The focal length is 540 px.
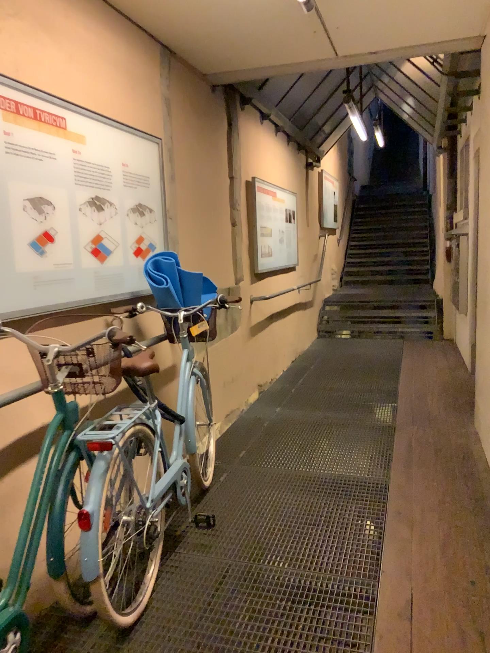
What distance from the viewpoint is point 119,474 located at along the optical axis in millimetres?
2045

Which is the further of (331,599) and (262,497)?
(262,497)

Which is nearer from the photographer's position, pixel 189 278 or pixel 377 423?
pixel 189 278

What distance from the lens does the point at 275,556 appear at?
2363mm

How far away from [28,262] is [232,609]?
4.97 feet

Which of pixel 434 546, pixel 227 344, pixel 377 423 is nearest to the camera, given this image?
pixel 434 546

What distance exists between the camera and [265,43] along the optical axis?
327cm

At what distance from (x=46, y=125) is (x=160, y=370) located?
119 centimetres

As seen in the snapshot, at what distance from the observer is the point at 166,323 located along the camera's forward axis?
269 centimetres

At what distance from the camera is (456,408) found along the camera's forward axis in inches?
162

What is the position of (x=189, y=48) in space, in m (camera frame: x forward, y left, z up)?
(3.35, 0.34, 1.68)

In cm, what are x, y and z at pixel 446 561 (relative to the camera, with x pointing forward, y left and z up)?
(226, -84, -101)

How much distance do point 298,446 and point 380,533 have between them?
1.11m

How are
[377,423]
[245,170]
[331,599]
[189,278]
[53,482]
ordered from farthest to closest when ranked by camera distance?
[245,170] → [377,423] → [189,278] → [331,599] → [53,482]

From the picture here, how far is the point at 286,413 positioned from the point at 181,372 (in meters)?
1.71

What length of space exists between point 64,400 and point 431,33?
2968mm

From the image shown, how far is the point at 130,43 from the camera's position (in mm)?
2961

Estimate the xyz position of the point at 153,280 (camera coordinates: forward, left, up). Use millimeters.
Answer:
(2766, 463, 198)

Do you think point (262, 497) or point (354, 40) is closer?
point (262, 497)

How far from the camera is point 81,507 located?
5.50 ft

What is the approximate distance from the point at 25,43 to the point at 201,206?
2056mm

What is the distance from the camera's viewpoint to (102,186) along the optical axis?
2.61 m

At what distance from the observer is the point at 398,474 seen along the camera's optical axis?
3.09 metres
